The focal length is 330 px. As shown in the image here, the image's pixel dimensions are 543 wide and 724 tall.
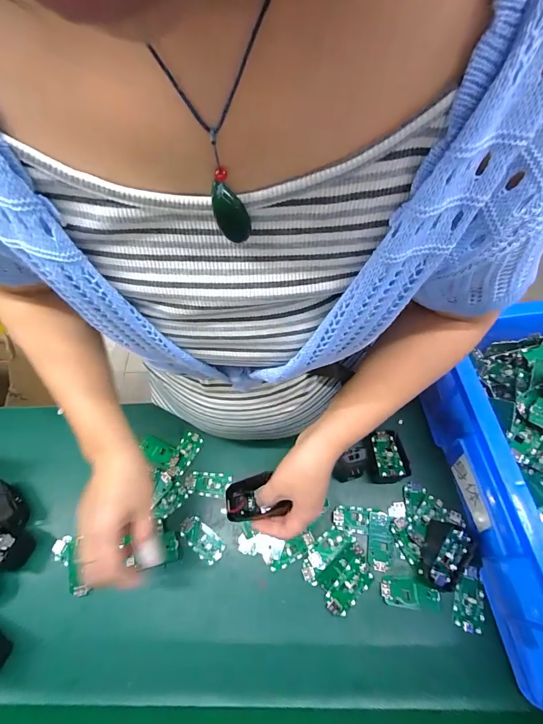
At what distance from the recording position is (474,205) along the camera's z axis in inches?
6.24

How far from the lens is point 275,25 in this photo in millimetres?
109

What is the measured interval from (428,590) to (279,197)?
0.452 meters

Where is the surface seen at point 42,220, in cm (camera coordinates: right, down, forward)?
(-10.9, -6.8, 15.9)

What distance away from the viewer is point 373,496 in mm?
444

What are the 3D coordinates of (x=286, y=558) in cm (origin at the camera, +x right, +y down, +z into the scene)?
(1.8, 24.4, 41.4)

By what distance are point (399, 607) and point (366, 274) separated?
0.401 meters

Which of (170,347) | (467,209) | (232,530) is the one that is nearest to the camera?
(467,209)

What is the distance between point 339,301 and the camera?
196 millimetres

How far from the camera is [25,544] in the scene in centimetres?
44.1

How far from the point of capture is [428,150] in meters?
0.146

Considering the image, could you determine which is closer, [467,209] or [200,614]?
[467,209]

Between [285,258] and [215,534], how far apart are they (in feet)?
1.251

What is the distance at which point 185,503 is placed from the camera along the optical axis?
0.450 metres

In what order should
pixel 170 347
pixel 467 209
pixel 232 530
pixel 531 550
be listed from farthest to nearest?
1. pixel 232 530
2. pixel 531 550
3. pixel 170 347
4. pixel 467 209

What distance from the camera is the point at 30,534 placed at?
45.0 centimetres

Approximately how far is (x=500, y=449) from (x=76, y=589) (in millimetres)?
506

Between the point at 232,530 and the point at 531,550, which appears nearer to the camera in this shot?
the point at 531,550

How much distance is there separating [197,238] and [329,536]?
389 mm

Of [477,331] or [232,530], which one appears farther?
[232,530]

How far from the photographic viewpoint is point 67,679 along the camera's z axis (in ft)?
1.254

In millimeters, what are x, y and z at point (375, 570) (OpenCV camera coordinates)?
(126, 252, 402)

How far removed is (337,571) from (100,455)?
11.98 inches
